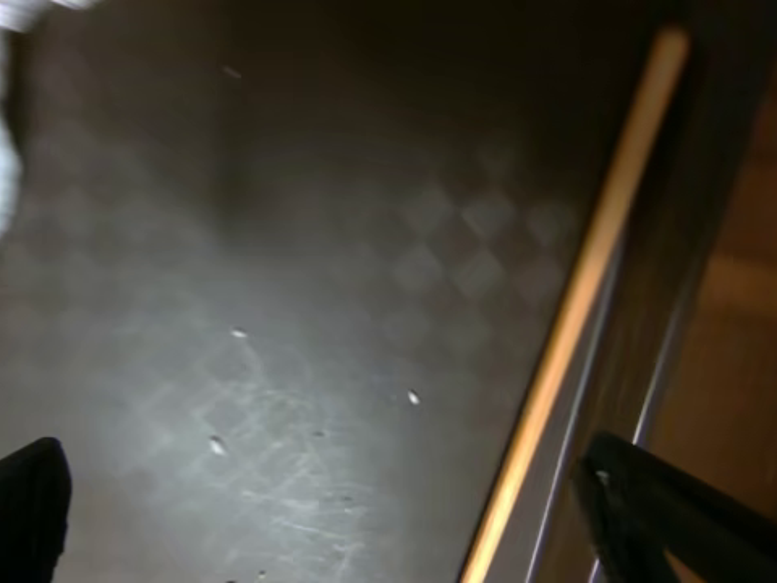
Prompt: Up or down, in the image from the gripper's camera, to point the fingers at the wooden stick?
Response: up

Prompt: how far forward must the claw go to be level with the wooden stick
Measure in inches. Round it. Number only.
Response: 3

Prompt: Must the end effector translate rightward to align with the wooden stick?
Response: yes

